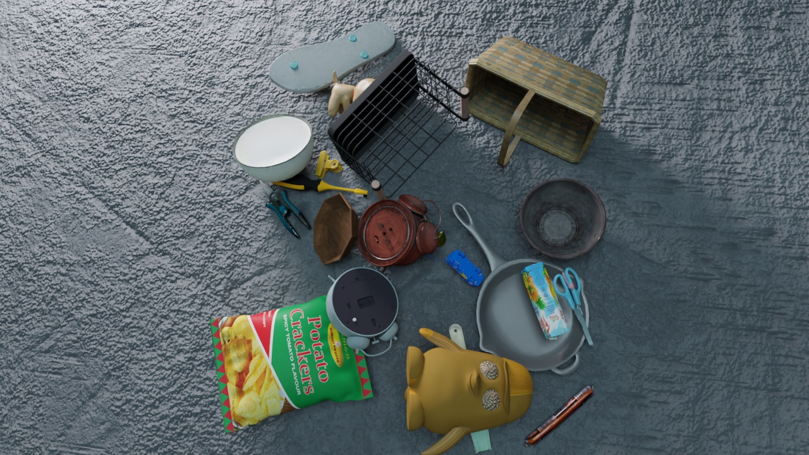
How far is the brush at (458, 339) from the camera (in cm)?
100.1
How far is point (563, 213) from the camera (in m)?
0.99
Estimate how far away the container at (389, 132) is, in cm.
105.1
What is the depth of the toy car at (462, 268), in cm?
105.2
